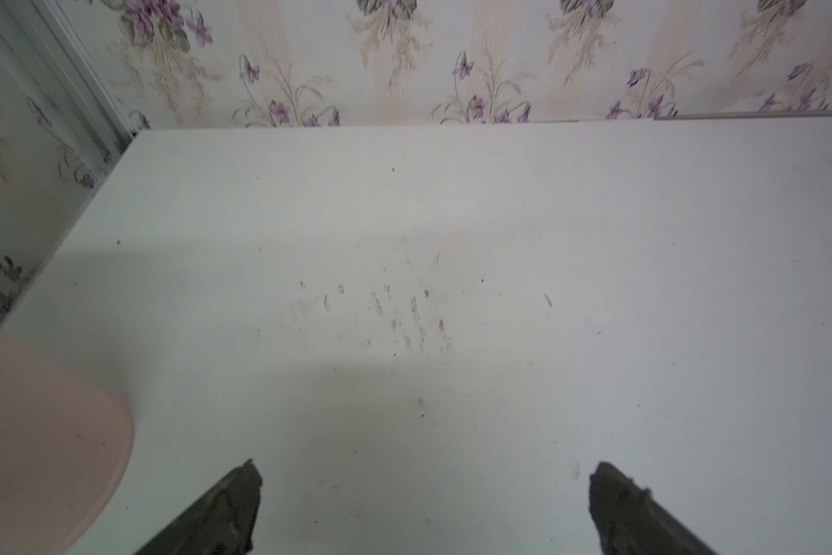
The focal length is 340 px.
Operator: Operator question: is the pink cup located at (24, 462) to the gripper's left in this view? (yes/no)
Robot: yes
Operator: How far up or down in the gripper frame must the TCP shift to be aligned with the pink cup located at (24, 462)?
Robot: It's 1.0 inches down in the gripper's frame.
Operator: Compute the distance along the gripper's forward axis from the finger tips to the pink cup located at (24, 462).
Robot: Something like 1.0 inches.
